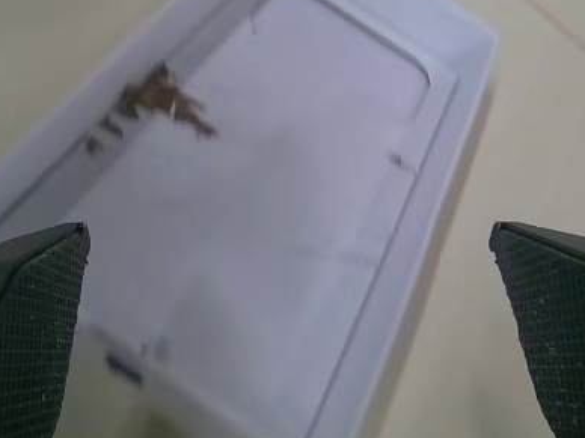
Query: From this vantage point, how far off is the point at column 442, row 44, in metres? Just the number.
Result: 0.253
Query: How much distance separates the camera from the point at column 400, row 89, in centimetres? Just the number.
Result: 23.4
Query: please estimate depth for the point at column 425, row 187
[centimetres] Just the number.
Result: 20.5
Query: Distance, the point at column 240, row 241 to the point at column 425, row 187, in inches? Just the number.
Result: 2.8
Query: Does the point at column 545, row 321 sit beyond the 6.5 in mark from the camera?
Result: no
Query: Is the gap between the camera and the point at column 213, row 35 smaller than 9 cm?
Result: no
